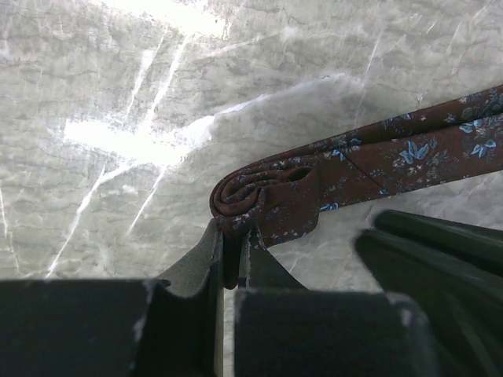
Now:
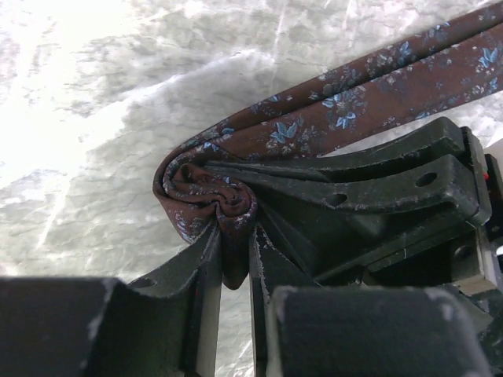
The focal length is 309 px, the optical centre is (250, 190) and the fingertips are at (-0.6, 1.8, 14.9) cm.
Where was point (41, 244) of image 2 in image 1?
[128, 233]
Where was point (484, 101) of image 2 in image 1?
out of view
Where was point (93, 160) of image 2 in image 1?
[181, 165]
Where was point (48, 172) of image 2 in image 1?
[143, 171]
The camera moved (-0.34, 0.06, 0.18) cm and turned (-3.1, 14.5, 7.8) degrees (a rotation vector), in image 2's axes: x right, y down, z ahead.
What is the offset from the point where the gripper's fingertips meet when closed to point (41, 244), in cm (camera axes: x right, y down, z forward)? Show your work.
Match in image 1: (128, 233)
Lens distortion: small
Corrected for the turn = (128, 233) rotated by (3.1, -14.5, -7.8) degrees = (34, 245)
Disparity in x = 34 - 41 = -7 px, too small to triangulate
Estimated depth ≈ 16.6 cm
Right of the camera ≈ -11.4 cm
Down from the camera ≈ 3.0 cm
Offset = (right, down, depth) - fingertips = (-11.4, 3.0, 16.6) - (-0.6, 1.8, 14.9) = (-10.8, 1.2, 1.7) cm
Would closing now pinch that exact spot? no
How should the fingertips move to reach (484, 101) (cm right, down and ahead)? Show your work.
Match in image 1: out of view, so can't triangulate
Estimated depth ≈ 23.6 cm
Right of the camera ≈ 18.2 cm
Down from the camera ≈ -6.9 cm
Offset = (right, down, depth) - fingertips = (18.2, -6.9, 23.6) - (-0.6, 1.8, 14.9) = (18.8, -8.7, 8.7) cm
Would closing now pinch that exact spot? no
